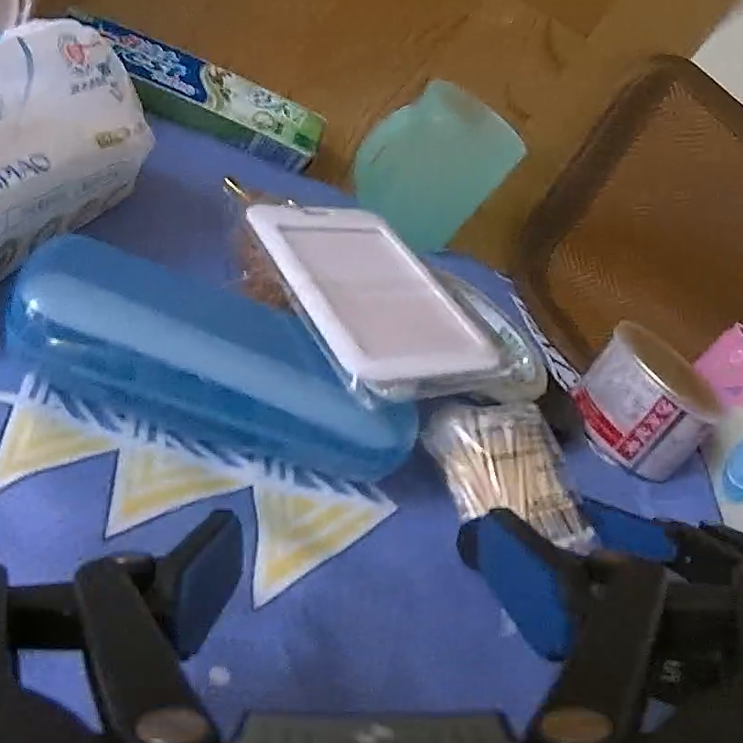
Q: Would the blue case go between two walls 10 centimeters apart? (Y/N)
A: Y.
